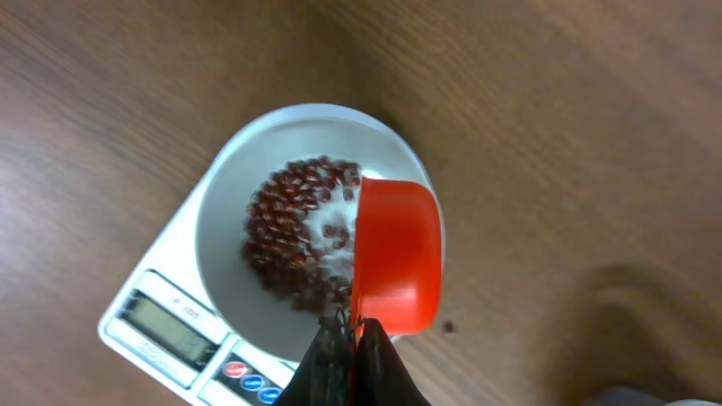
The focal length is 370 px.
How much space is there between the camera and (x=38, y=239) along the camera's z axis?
9.84 inches

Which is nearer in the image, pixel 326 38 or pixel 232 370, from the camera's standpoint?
pixel 232 370

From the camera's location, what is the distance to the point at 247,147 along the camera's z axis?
0.180 metres

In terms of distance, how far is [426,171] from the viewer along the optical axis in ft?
0.874

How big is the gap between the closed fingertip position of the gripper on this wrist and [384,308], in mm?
14

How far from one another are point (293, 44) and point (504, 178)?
0.598 ft

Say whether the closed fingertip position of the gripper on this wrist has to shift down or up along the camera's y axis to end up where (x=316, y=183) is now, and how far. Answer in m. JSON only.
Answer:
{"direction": "up", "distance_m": 0.046}

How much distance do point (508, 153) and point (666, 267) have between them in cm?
15.0

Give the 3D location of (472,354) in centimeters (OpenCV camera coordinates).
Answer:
(8.3, 11.1, 26.5)

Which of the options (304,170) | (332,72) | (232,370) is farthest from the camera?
(332,72)

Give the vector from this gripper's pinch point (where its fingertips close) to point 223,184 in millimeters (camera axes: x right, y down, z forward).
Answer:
(-66, -44, 87)

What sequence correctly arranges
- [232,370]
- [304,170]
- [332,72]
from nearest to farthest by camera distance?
[304,170] < [232,370] < [332,72]

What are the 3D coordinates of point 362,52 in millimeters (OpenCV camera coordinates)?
(3, -109, 266)

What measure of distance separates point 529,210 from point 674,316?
0.138 metres

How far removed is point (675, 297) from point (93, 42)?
46.6 centimetres

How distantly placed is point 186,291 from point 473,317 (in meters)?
0.198

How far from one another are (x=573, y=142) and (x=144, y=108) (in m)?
0.314

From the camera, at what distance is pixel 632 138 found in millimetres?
277

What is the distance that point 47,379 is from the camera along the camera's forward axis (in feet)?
0.816

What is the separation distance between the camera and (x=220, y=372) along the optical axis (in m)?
0.238

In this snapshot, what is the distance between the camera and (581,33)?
0.277 meters

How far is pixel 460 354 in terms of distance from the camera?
26.5 centimetres

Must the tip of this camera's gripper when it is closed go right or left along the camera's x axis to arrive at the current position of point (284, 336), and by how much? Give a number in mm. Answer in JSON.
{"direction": "left", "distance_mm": 38}

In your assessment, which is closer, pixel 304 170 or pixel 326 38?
pixel 304 170

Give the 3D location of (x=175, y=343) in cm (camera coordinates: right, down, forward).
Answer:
(-11.9, 9.2, 23.6)

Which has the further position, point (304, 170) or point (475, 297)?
point (475, 297)

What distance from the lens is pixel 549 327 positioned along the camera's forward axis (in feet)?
0.883
